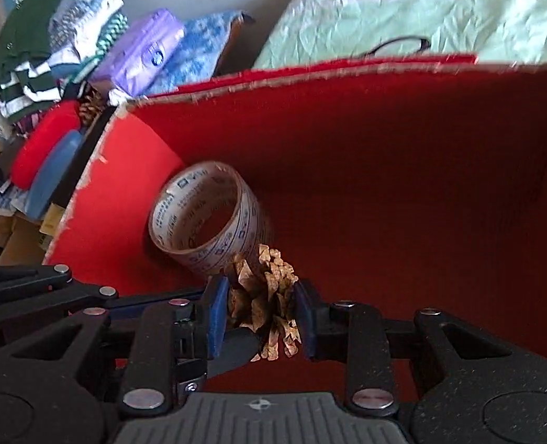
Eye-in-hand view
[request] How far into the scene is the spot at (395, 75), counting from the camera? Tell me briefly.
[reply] It's 18.3 centimeters away.
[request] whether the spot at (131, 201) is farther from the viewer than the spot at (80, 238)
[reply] yes
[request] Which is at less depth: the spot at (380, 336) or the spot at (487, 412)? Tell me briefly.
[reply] It's the spot at (487, 412).
